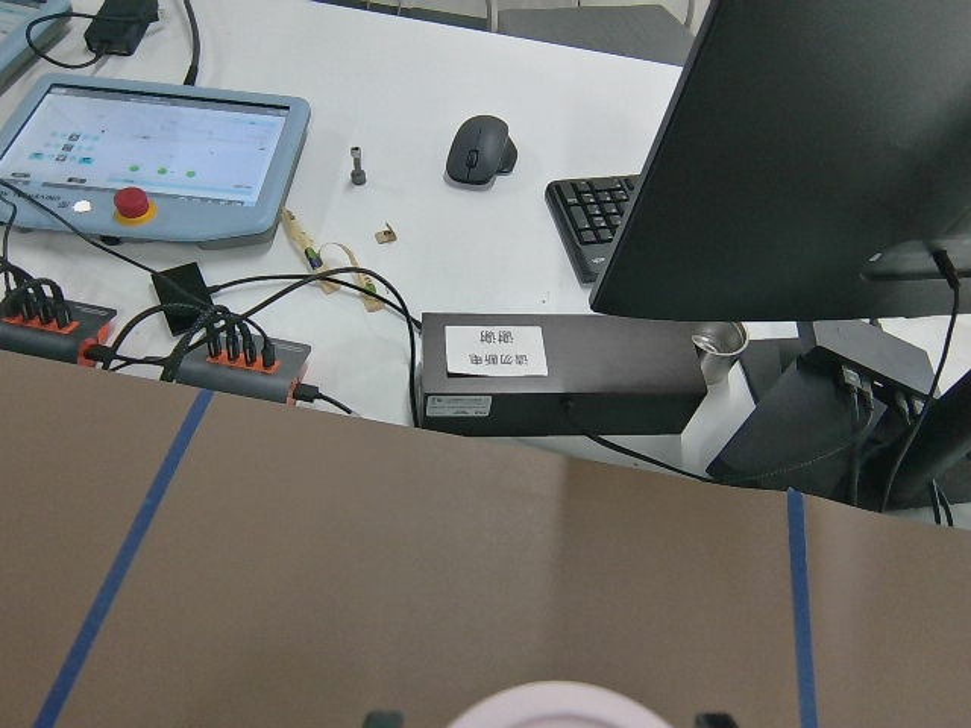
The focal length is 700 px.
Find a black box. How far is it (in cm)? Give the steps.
Position in the image: (628, 378)
Endpoints: (421, 375), (701, 375)
Span in the image = 701 − 421 = 280 px
Physical span ≈ 22.6 cm
Depth = focal length × physical span / span in the image = 700 × 22.6 / 280 = 56.5 cm
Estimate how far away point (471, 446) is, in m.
0.468
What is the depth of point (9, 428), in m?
0.443
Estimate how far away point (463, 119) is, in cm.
84.2
